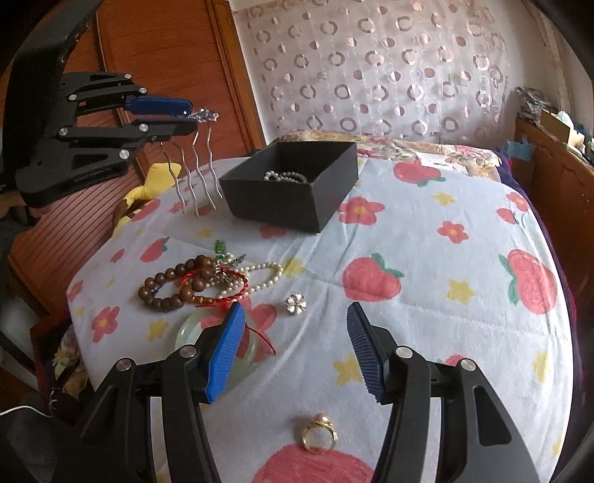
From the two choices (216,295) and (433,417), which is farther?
(216,295)

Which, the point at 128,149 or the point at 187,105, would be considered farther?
the point at 187,105

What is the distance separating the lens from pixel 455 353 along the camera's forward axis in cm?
11.4

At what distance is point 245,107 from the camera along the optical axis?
3.976ft

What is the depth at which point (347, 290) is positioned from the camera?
0.572 ft

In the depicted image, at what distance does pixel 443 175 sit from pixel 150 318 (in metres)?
0.419

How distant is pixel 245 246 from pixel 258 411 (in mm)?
165

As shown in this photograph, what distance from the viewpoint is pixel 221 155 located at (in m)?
1.149

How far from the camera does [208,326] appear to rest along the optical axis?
173 millimetres

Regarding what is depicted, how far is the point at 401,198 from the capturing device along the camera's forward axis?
0.251 metres

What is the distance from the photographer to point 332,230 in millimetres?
232

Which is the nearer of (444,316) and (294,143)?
(444,316)

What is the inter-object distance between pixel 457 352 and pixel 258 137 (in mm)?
2477

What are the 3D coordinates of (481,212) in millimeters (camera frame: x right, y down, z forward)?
(223, -46, 205)

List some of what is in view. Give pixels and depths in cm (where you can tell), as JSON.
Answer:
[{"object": "pale jade bangle", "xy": [185, 330]}, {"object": "gold ring", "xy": [319, 437]}, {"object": "wooden panelling", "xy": [167, 55]}, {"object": "strawberry-print cloth", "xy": [426, 237], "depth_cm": 19.6}, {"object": "black box", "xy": [293, 200], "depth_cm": 21.6}, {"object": "red cord", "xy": [222, 293]}]

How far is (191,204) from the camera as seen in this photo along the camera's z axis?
35.7 cm

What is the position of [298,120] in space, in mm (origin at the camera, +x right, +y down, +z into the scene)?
(26, -1275, 1987)

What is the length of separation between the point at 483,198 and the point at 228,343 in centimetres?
32.8
